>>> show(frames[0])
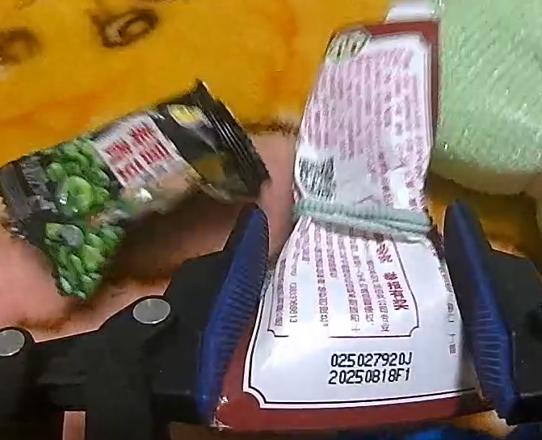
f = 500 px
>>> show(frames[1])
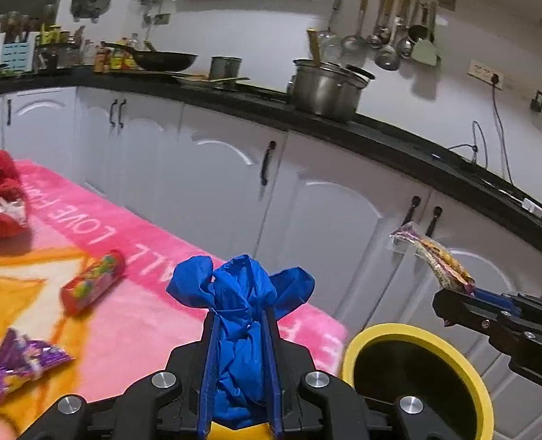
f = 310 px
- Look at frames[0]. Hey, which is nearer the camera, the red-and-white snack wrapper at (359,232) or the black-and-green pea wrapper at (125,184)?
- That's the red-and-white snack wrapper.
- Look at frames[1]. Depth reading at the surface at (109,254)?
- It's about 30.1 centimeters away.
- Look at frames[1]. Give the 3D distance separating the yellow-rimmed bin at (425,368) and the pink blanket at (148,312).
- Approximately 45.3 centimeters.
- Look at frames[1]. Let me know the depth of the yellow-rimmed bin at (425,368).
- 43.4 centimeters or so.
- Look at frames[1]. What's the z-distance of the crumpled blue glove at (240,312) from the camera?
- 10.8 centimeters, roughly.
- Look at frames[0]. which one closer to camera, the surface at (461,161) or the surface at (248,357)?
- The surface at (248,357) is closest.
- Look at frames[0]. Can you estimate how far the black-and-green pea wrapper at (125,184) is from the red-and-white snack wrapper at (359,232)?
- Best guess: 7.2 centimeters.
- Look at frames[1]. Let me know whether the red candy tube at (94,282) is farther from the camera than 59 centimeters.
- No
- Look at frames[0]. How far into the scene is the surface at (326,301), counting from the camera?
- It's 9.3 centimeters away.
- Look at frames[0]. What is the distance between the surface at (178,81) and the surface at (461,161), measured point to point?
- Around 10.6 centimeters.
